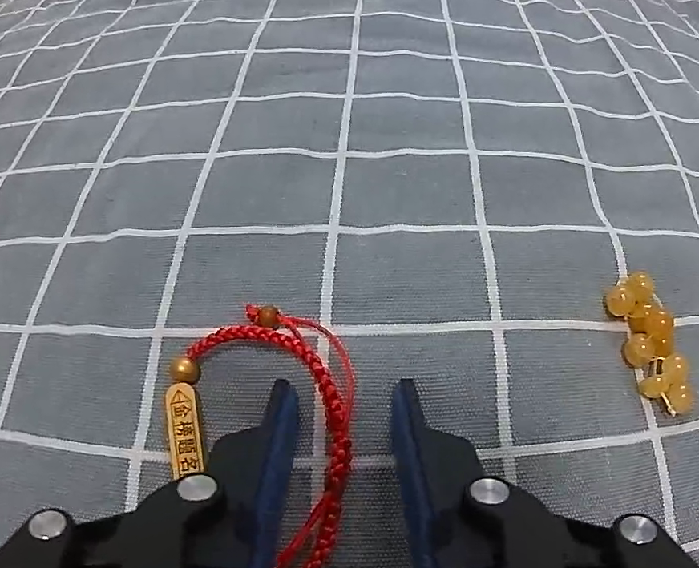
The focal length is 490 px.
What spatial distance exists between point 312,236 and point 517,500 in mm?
105

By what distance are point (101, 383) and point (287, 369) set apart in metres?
0.06

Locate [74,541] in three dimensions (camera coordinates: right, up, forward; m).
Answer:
(-0.044, -0.042, 0.063)

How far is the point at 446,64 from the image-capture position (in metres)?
0.21

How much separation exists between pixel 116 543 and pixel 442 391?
90 millimetres

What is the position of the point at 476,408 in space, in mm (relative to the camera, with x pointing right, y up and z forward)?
(34, -33, 126)

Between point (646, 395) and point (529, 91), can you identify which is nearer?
point (646, 395)

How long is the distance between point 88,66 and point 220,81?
8.5 centimetres

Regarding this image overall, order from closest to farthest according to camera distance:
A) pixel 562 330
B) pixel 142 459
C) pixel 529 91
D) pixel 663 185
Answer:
pixel 142 459
pixel 562 330
pixel 663 185
pixel 529 91

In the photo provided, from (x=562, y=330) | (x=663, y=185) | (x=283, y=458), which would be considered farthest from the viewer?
(x=663, y=185)

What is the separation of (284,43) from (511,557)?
23.1cm

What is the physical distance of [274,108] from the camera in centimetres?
19.2

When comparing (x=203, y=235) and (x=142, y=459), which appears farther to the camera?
(x=203, y=235)

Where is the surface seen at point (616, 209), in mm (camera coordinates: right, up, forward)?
(100, 27, 164)

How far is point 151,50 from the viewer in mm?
222

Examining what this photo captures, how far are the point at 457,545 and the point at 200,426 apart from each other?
0.252 ft

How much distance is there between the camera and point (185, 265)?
150mm

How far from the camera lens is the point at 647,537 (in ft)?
0.20

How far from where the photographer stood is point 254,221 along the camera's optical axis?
0.16 metres

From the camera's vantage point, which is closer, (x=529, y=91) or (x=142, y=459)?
(x=142, y=459)

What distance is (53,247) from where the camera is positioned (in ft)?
0.51

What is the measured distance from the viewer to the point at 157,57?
0.22 metres

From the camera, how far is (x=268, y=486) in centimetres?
8.3
